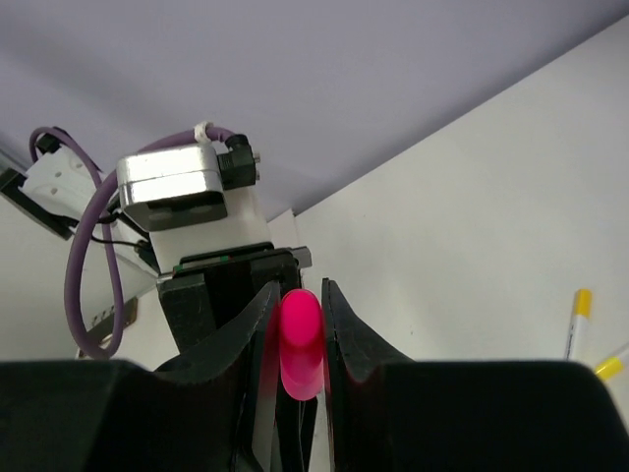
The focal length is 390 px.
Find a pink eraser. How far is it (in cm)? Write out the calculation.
Pixel: (300, 309)
Edge pixels: (301, 289), (301, 399)
Span in the image = 399 - 289 = 110 px
Physical span: about 3.8 cm
Depth = focal length * physical span / span in the image = 390 * 3.8 / 110 = 13.5 cm
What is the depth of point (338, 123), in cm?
66.8
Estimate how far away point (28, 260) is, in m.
0.742
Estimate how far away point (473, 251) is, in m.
0.488
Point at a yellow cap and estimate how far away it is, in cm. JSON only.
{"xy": [584, 295], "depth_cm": 38.2}
